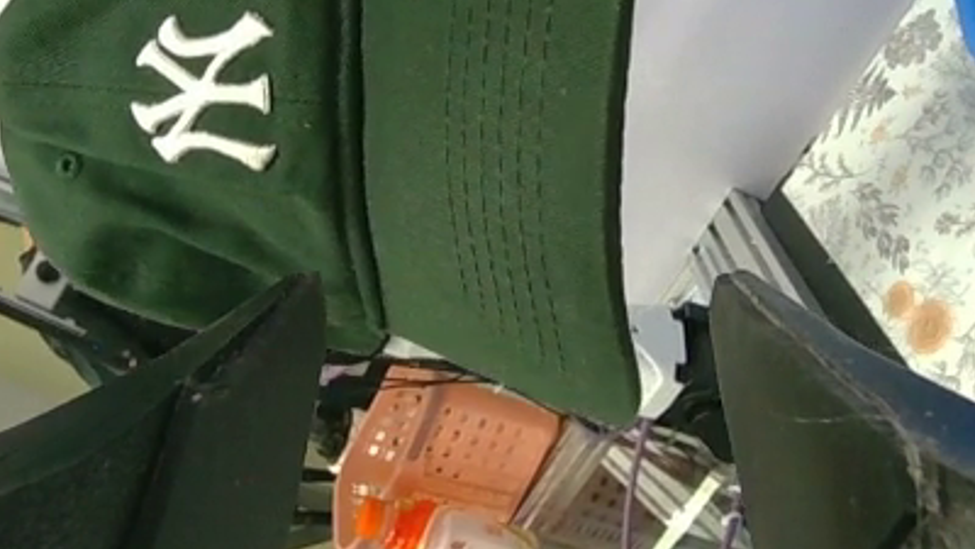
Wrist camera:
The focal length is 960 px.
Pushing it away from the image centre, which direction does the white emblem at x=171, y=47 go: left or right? Left.
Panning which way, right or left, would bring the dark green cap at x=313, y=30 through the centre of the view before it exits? Left.
